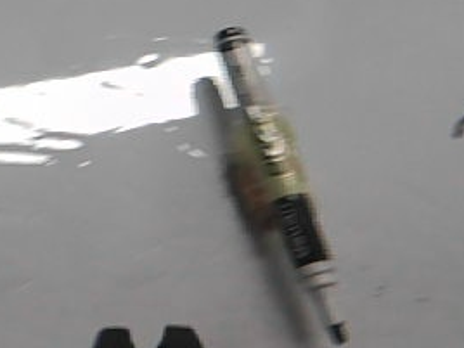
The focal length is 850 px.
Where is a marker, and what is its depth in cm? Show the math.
Position in the image: (265, 146)
Edge pixels: (258, 194), (305, 179)
Span in pixels = √((305 − 258)² + (194 − 179)²) = 49 px
Real span ≈ 1.8 cm
Distance = focal length × real span / span in pixels = 850 × 1.8 / 49 = 31.2 cm
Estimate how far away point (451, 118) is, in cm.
39.6
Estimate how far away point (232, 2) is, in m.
0.399
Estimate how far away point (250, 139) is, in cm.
32.3
